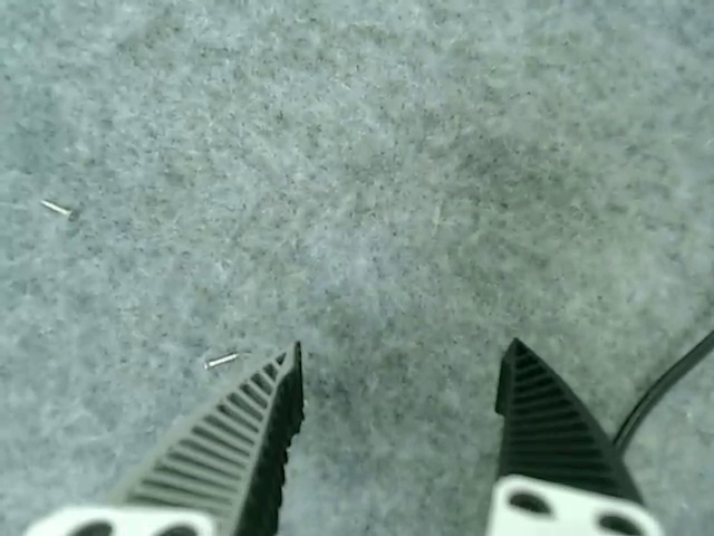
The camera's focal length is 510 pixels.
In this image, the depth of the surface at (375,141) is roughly 5.2in.
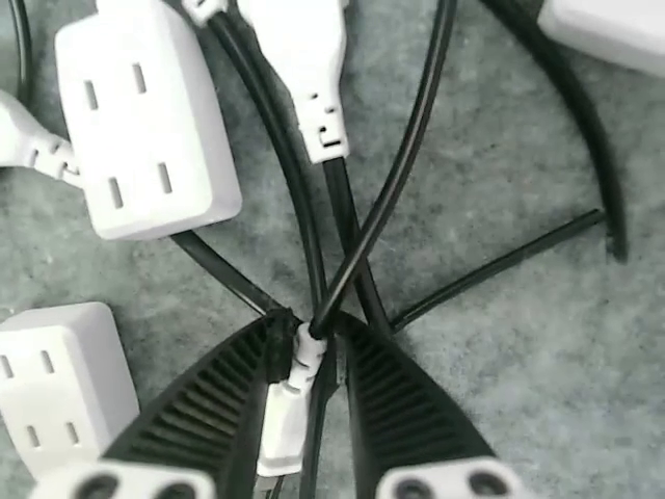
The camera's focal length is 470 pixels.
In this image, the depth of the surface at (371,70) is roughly 4.8in.
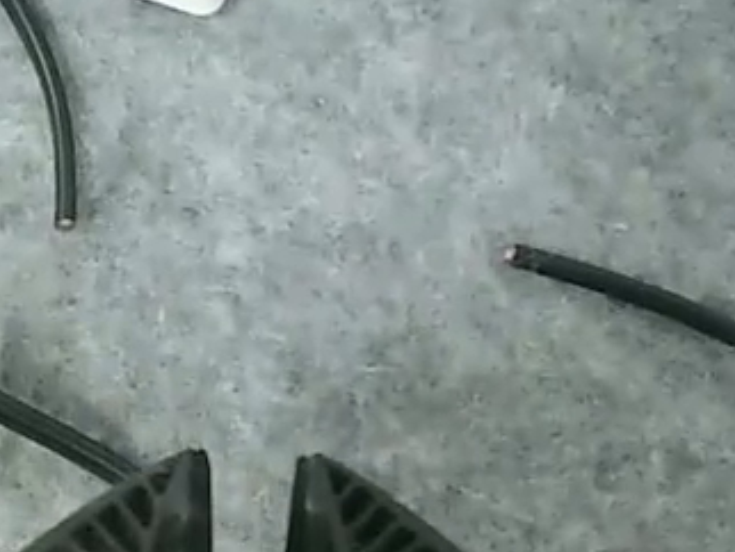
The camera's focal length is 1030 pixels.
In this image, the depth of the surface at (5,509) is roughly 6.5in.
